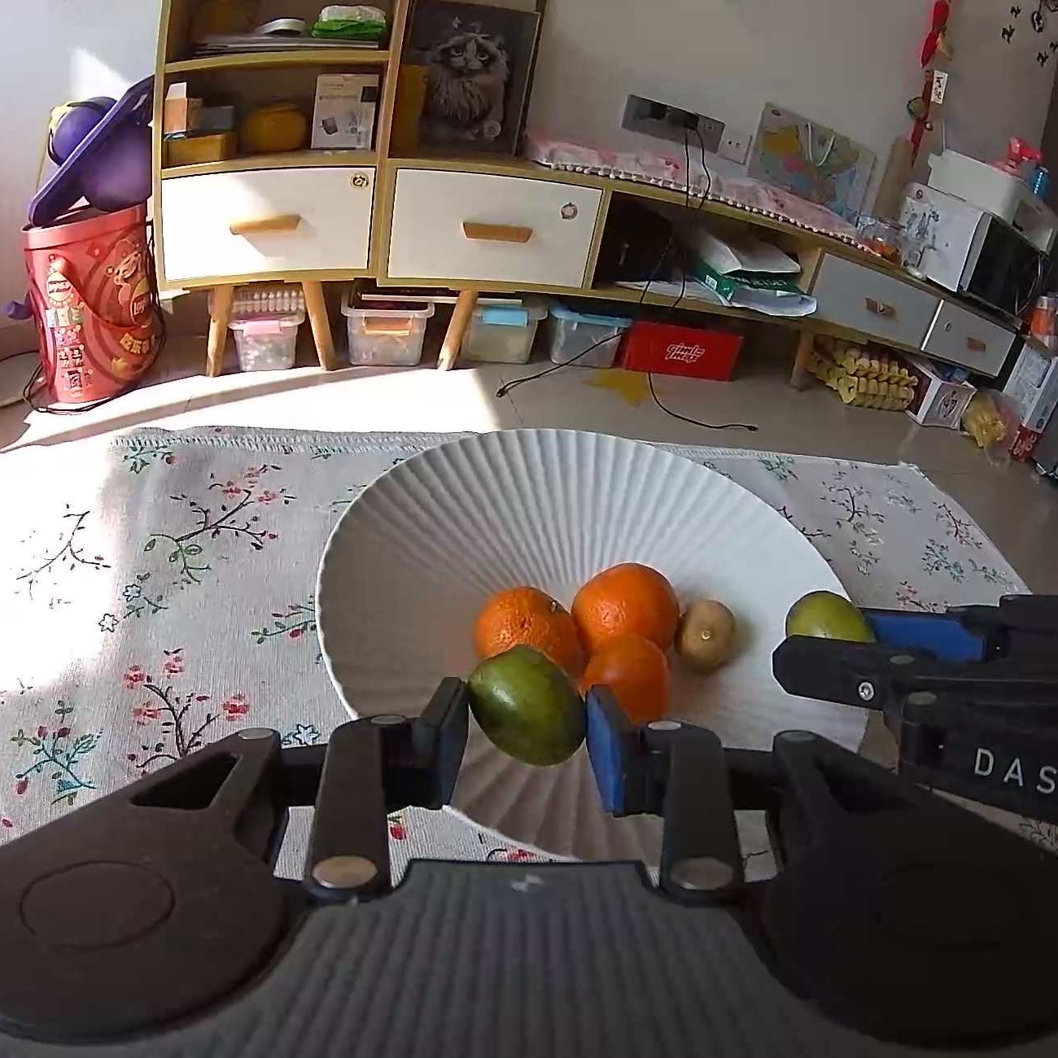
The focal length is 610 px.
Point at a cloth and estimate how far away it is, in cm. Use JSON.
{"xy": [102, 608], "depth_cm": 20.9}
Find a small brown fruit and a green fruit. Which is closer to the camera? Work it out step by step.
Small brown fruit: pixel (704, 640), depth ≈ 22.0 cm
Green fruit: pixel (527, 706), depth ≈ 14.1 cm
Depths: 14.1 < 22.0
Closer to the camera: green fruit
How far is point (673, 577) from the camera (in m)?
0.267
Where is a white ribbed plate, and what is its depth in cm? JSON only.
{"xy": [478, 516], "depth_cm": 26.0}
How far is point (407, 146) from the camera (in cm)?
87.8
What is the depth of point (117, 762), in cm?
16.4
